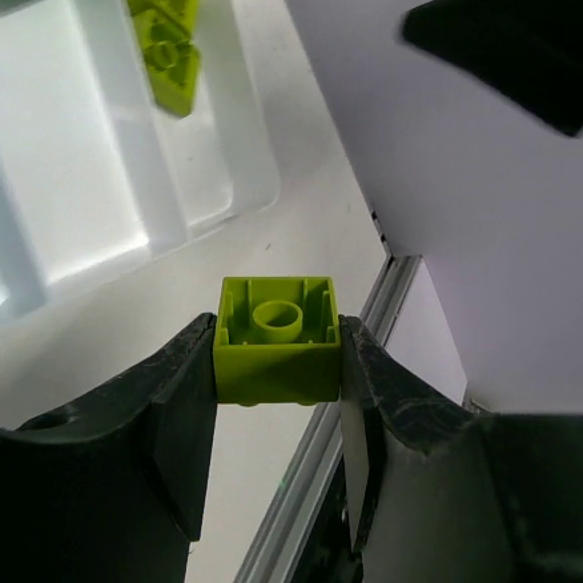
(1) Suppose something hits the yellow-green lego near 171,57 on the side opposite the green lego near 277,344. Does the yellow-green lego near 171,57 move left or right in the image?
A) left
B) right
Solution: B) right
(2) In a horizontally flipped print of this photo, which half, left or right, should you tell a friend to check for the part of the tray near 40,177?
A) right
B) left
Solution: A) right
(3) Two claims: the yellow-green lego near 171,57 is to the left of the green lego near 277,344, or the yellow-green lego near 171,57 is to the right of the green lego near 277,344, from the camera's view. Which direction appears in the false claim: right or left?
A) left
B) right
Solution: B) right
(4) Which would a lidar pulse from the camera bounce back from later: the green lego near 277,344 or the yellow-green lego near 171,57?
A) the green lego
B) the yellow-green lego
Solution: B) the yellow-green lego
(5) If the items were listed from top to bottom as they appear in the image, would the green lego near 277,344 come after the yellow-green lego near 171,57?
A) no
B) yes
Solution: B) yes
